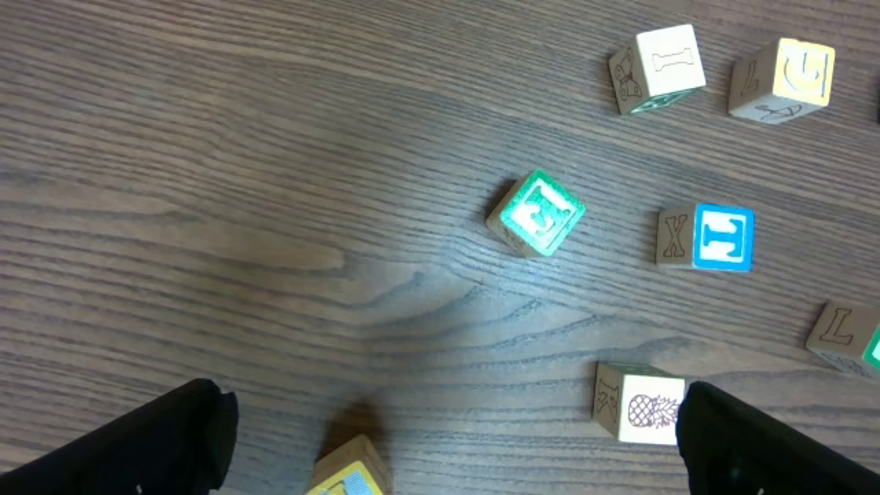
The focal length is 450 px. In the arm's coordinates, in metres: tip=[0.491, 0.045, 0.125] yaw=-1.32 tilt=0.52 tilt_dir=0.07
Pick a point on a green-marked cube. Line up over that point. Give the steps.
Green-marked cube: pixel (844, 337)
Where the gripper would land: (411, 330)
Gap right in the image: about 0.221 m
Gap up in the image: about -0.002 m
Image right, in the arm's axes = (cos(yaw), sin(yaw)) = (cos(-1.32), sin(-1.32)) = (0.248, -0.969)
Image up, in the arm's axes = (-sin(yaw), cos(yaw)) = (0.969, 0.248)
Move = gap right * image right + gap up * image up = 0.221 * (0.248, -0.969) + (-0.002) * (0.969, 0.248) = (0.053, -0.215) m
New position = tip + move = (0.491, 0.045) + (0.053, -0.215) = (0.544, -0.170) m
Length of the move = sqrt(0.053^2 + (-0.215)^2) = 0.221 m
Lined up before the move (within 0.02 m)? 0.221 >= 0.02, so no
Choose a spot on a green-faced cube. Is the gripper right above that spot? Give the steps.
Green-faced cube: pixel (539, 212)
Where the gripper would land: (411, 330)
Gap right in the image: about 0.055 m
Gap up in the image: about 0.057 m
Image right, in the arm's axes = (cos(yaw), sin(yaw)) = (cos(-1.32), sin(-1.32)) = (0.248, -0.969)
Image up, in the arm's axes = (-sin(yaw), cos(yaw)) = (0.969, 0.248)
Move = gap right * image right + gap up * image up = 0.055 * (0.248, -0.969) + 0.057 * (0.969, 0.248) = (0.069, -0.039) m
New position = tip + move = (0.491, 0.045) + (0.069, -0.039) = (0.560, 0.006) m
Length of the move = sqrt(0.069^2 + (-0.039)^2) = 0.079 m
Lined up (within 0.02 m)? 0.079 >= 0.02, so no
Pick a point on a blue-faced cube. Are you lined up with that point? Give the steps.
Blue-faced cube: pixel (704, 231)
Where the gripper would land: (411, 330)
Gap right in the image: about 0.136 m
Gap up in the image: about 0.050 m
Image right, in the arm's axes = (cos(yaw), sin(yaw)) = (cos(-1.32), sin(-1.32)) = (0.248, -0.969)
Image up, in the arm's axes = (-sin(yaw), cos(yaw)) = (0.969, 0.248)
Move = gap right * image right + gap up * image up = 0.136 * (0.248, -0.969) + 0.050 * (0.969, 0.248) = (0.082, -0.119) m
New position = tip + move = (0.491, 0.045) + (0.082, -0.119) = (0.573, -0.074) m
Length of the move = sqrt(0.082^2 + (-0.119)^2) = 0.145 m
Lined up (within 0.02 m)? 0.145 >= 0.02, so no
